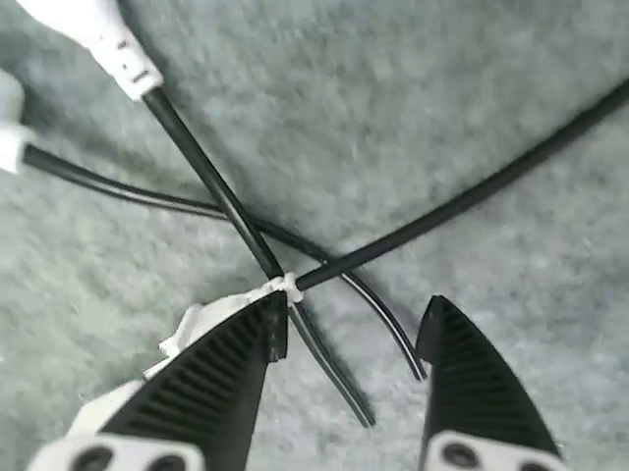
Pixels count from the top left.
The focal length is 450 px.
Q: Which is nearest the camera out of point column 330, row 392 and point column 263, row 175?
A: point column 263, row 175
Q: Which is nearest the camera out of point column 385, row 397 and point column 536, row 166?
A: point column 536, row 166
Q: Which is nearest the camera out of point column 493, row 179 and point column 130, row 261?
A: point column 493, row 179
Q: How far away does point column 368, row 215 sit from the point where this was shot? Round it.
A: 13 cm
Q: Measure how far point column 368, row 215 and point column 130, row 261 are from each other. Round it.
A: 8 cm
